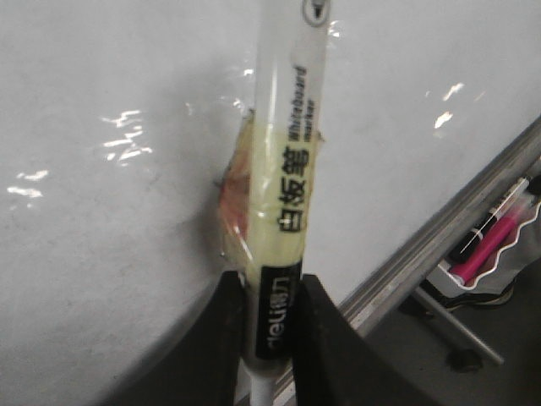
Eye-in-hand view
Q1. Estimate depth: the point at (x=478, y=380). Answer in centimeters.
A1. 104.1 centimeters

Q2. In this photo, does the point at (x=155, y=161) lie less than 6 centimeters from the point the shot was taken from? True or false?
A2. false

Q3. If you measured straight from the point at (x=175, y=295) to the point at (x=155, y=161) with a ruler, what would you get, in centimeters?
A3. 4.0 centimeters

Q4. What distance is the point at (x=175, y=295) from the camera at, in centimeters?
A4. 12.4 centimeters

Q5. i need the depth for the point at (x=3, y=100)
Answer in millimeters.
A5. 96 millimeters

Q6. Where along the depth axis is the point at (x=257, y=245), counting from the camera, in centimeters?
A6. 9.1 centimeters

